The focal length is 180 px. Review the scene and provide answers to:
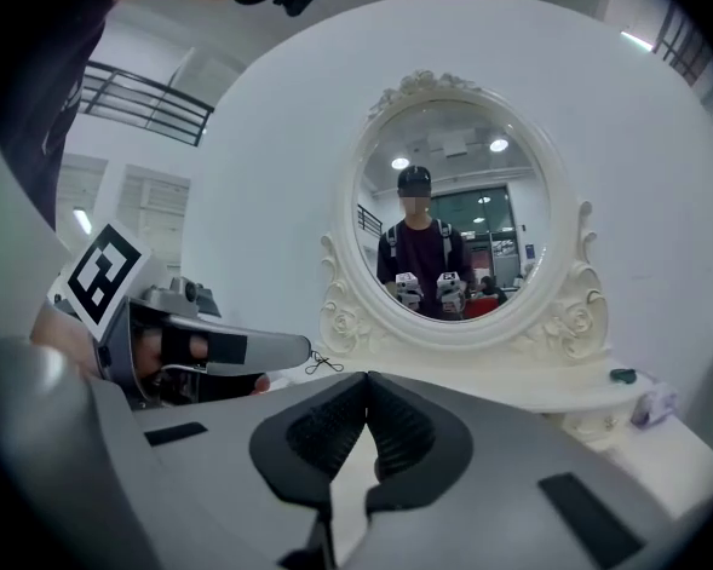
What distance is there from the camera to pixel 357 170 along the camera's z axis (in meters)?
0.455

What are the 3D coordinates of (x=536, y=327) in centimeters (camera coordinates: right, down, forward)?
(34.0, 8.1, 25.1)

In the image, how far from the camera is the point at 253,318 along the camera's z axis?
71.9cm

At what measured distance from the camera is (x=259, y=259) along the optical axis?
0.685 metres

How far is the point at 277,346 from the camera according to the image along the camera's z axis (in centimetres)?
11.0

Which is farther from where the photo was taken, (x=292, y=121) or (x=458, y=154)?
(x=292, y=121)

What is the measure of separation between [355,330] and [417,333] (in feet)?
0.492

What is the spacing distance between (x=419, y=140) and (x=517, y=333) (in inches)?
19.82

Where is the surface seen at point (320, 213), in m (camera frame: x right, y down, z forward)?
(-0.110, -0.214, 0.526)

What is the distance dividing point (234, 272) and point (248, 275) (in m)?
0.141

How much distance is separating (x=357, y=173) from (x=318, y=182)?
13.9cm

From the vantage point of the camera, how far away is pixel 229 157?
2.949 feet

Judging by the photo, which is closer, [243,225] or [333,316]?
[333,316]

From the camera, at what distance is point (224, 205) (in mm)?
873

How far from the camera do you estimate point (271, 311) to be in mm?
651

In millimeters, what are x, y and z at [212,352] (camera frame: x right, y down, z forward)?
(-80, 37, 84)

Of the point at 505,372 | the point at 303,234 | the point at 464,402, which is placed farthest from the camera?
the point at 303,234

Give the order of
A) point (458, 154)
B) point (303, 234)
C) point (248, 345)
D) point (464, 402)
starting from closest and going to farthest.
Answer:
point (464, 402) < point (248, 345) < point (458, 154) < point (303, 234)

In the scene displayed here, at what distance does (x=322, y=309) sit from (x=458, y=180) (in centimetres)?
46.4

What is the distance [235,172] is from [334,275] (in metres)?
0.939

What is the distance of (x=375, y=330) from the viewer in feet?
1.371

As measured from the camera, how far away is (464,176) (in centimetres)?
34.6

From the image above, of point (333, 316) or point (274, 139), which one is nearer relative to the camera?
point (333, 316)
